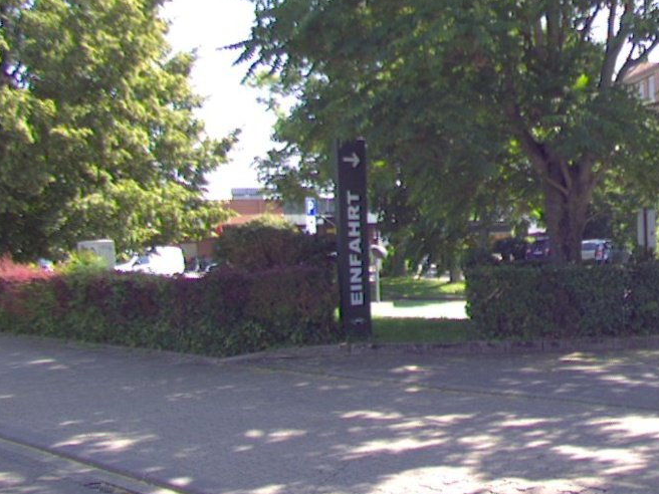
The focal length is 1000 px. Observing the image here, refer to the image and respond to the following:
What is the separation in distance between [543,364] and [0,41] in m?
16.6

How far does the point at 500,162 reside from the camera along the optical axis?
15.2 meters

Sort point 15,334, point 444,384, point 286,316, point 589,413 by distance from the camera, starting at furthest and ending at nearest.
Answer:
point 15,334, point 286,316, point 444,384, point 589,413

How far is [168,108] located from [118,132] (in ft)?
5.87

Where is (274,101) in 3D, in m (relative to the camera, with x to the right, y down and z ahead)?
(-1.77, -4.92, 36.23)

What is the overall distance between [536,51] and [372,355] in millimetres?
6842

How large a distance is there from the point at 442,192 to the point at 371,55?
12.6 feet

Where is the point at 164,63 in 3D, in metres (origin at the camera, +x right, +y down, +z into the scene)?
(-4.34, -4.88, 29.06)

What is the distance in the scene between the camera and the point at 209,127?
28253 mm

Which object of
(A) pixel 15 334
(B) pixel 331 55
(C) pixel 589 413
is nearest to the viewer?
(C) pixel 589 413

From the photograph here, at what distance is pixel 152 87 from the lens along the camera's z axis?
24.3m

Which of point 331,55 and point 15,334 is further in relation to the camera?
point 15,334

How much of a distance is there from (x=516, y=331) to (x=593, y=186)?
3412mm

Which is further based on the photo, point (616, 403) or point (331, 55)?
point (331, 55)

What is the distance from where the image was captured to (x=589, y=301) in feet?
43.8

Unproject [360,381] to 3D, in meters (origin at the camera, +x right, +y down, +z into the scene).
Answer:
(0.36, 1.45, 11.30)

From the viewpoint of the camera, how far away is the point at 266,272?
14.3 metres

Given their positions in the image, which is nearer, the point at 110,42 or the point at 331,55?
the point at 331,55

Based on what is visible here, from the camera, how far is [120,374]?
13.4m

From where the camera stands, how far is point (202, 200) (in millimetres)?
26977

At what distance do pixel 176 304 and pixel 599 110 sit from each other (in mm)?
6293

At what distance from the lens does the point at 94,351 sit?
634 inches

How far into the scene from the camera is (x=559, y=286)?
43.5 feet
